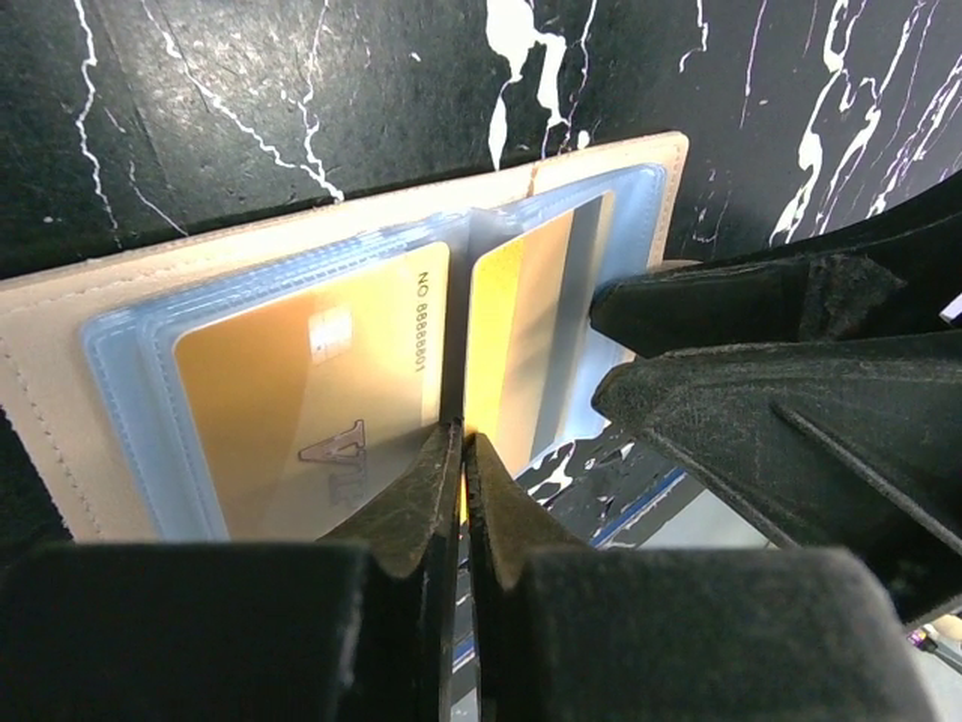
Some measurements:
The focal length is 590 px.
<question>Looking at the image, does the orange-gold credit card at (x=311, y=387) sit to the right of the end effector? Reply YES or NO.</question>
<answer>NO.</answer>
